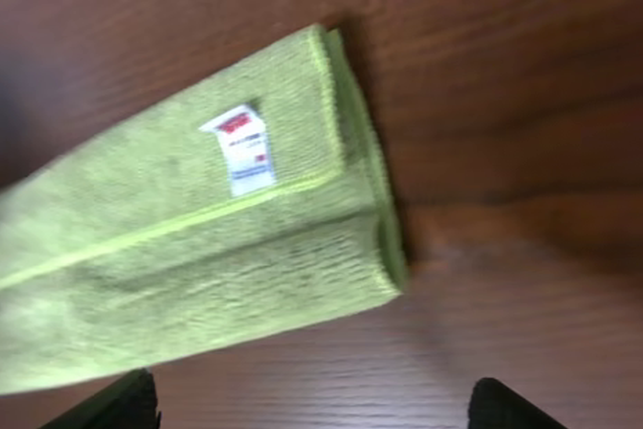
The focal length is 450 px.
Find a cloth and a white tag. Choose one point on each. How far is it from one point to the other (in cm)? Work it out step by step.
Cloth: at (114, 270), depth ≈ 22.0 cm
White tag: at (239, 126), depth ≈ 17.8 cm
Gap across the image ≈ 9.1 cm
Depth gap = 22.0 − 17.8 = 4.2 cm
Straight-line distance = √(gap across the image² + depth gap²) = √(9.1² + 4.2²) = 10.0 cm
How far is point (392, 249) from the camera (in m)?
0.162
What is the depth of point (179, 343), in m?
0.193
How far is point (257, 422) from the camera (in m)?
0.196
